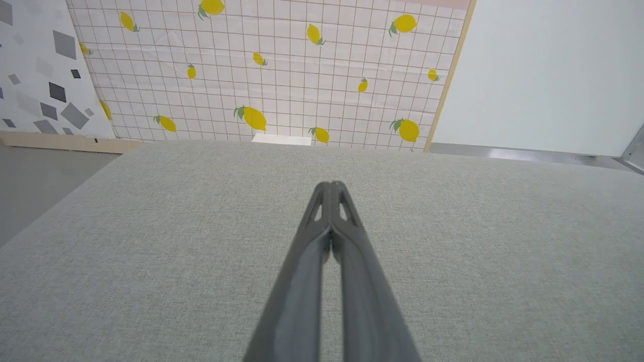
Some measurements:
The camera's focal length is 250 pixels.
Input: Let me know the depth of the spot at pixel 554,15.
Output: 87.6 centimetres
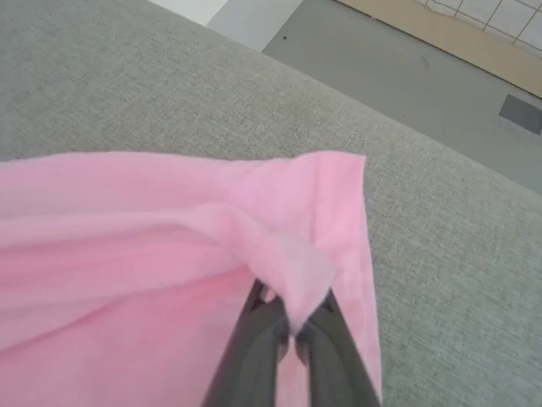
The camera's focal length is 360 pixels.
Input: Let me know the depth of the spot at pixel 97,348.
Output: 12.4 centimetres
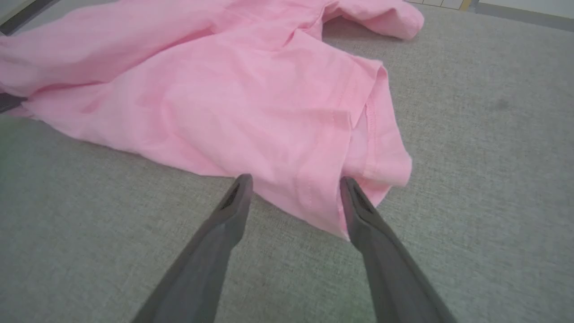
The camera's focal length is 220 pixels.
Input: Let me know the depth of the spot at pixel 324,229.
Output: 11.7 centimetres
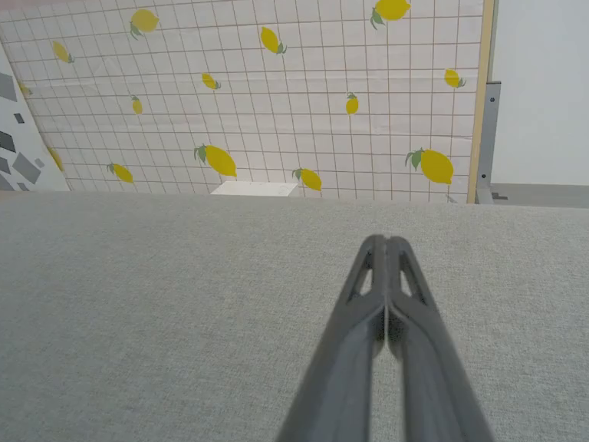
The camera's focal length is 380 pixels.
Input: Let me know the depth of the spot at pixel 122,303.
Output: 34.5 centimetres
